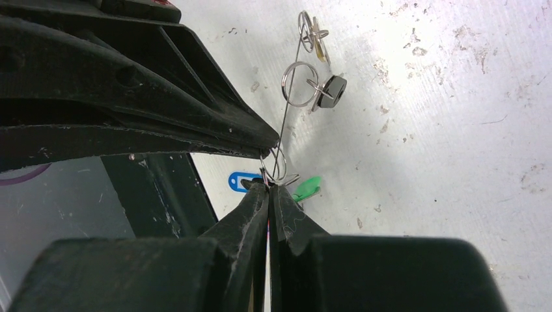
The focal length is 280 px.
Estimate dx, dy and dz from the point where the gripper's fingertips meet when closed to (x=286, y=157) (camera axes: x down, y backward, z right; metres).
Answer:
(-0.016, -0.147, 0.016)

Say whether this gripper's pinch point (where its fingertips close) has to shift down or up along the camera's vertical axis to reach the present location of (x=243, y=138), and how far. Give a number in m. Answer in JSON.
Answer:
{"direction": "up", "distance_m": 0.026}

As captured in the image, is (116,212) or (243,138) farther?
(116,212)

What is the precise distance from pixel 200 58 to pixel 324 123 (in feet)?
0.509

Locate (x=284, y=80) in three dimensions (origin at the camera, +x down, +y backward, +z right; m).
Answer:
(-0.075, -0.281, 0.011)

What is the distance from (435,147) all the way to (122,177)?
1.212 ft

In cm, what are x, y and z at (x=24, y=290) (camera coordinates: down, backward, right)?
(1.5, -3.0, -2.7)

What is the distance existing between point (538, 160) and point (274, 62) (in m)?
0.241

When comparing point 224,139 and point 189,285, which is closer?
point 189,285

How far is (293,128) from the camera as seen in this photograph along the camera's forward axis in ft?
0.942

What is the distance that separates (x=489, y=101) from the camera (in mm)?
229

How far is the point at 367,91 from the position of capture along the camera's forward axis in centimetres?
25.8

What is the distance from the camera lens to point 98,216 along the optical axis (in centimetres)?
40.5

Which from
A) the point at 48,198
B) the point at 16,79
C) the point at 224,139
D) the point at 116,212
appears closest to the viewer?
the point at 16,79

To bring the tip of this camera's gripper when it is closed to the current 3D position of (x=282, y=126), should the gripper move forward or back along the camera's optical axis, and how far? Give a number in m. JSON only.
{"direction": "forward", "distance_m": 0.141}

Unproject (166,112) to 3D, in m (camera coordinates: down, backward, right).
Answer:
(-0.017, -0.114, -0.043)

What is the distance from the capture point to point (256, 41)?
0.283 meters

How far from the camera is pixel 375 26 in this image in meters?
0.246

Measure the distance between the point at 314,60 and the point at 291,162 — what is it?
0.339 ft

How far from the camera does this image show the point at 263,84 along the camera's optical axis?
0.948 ft

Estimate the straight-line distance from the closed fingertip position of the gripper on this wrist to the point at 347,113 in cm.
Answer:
15.0

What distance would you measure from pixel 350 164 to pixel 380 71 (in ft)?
0.292

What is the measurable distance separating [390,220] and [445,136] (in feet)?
0.302

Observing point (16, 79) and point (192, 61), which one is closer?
point (16, 79)

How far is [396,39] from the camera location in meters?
0.242

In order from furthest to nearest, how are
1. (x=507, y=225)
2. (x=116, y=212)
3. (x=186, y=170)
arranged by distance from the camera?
1. (x=116, y=212)
2. (x=186, y=170)
3. (x=507, y=225)

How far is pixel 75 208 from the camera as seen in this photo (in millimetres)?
420
